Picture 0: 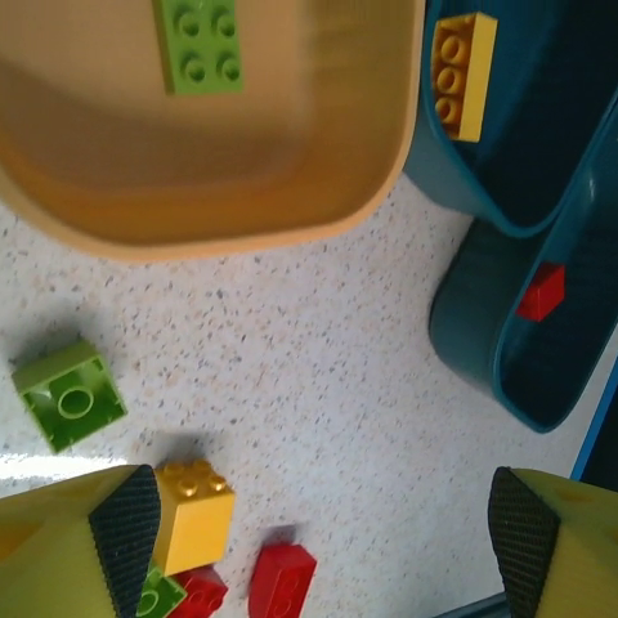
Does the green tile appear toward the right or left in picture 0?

Left.

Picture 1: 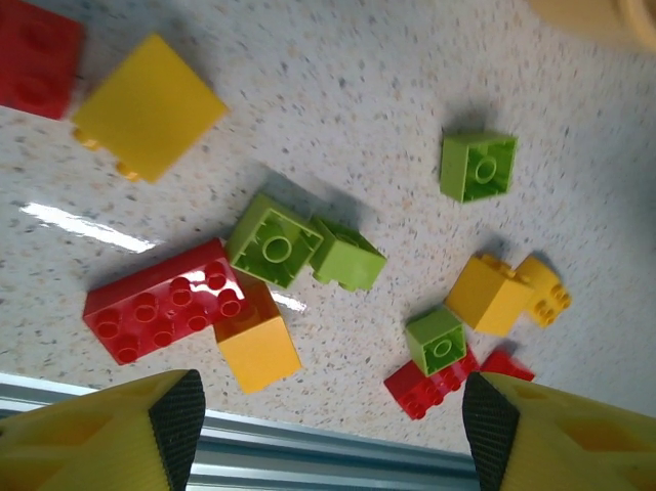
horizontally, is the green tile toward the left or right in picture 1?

Right.

